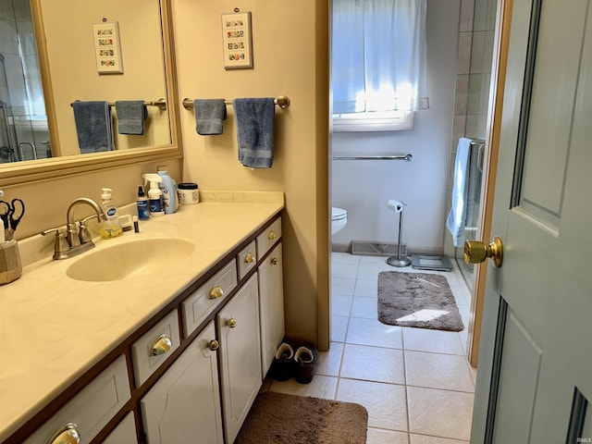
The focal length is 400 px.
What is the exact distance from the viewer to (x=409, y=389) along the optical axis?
1876 millimetres

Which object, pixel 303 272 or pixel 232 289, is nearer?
pixel 232 289

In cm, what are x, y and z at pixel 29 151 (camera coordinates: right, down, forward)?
(-82, -22, 123)

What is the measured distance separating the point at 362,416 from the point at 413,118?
2.46m

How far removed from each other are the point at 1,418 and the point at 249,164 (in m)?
1.49

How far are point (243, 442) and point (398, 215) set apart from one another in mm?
2479

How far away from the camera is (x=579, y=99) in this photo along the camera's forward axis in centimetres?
57

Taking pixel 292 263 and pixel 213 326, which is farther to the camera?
pixel 292 263

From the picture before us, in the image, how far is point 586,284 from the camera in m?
0.54

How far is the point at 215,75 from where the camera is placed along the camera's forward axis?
1929 mm

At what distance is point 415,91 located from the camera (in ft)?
10.4

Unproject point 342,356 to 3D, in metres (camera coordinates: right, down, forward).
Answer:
(0.25, 0.72, 2.14)

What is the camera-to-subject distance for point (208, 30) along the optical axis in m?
1.88

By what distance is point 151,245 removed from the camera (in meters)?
1.45

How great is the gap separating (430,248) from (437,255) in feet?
0.30

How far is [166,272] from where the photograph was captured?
1.09 metres

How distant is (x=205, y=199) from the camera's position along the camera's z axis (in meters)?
2.08

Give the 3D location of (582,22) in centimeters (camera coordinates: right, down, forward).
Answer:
(41, -28, 57)

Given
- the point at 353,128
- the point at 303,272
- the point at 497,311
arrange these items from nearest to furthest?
the point at 497,311
the point at 303,272
the point at 353,128

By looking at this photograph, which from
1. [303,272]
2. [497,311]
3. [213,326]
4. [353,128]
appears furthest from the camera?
[353,128]

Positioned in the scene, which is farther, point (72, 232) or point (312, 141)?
point (312, 141)

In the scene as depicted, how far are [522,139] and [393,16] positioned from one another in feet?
9.06

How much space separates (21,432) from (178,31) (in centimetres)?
181
